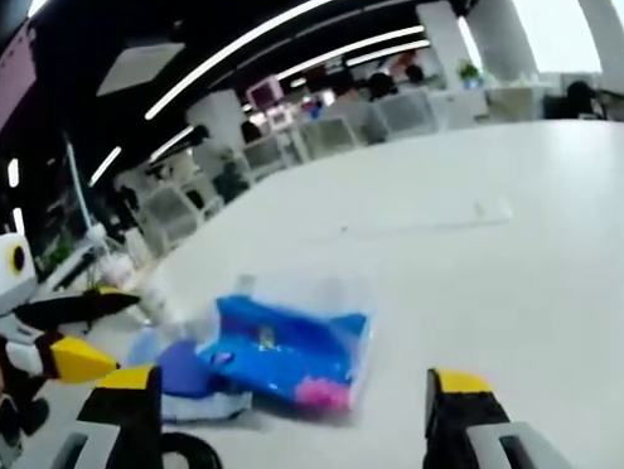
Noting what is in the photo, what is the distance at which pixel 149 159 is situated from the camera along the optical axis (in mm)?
4503

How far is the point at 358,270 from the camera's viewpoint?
0.297 meters

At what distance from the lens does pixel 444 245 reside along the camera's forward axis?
0.275m

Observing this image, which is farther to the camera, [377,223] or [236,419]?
[377,223]

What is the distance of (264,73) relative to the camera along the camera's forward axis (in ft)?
15.489

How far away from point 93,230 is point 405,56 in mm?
6002

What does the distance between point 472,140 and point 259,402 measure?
0.719 m

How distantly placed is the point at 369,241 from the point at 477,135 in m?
0.549

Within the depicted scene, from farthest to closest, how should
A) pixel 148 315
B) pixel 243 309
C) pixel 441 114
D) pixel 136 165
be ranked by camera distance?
pixel 136 165, pixel 441 114, pixel 148 315, pixel 243 309

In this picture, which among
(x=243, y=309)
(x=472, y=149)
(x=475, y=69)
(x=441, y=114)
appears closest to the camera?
(x=243, y=309)

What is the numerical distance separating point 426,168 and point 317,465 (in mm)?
531

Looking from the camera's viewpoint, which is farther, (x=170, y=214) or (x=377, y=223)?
(x=170, y=214)

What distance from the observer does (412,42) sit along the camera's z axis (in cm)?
433.1

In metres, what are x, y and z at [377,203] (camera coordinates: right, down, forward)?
(0.110, -0.052, 0.438)

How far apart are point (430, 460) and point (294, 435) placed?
0.418 ft

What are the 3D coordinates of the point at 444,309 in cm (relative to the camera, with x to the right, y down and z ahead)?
(11.3, 6.1, 20.0)

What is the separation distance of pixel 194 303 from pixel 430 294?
322 mm

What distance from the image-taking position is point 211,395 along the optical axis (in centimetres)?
19.0

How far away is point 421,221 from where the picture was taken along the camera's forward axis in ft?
1.108

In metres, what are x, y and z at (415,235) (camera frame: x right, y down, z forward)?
(0.129, -0.001, 0.316)

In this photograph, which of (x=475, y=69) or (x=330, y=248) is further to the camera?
(x=475, y=69)

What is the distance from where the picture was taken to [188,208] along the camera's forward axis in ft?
6.230

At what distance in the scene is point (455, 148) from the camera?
56.1 cm
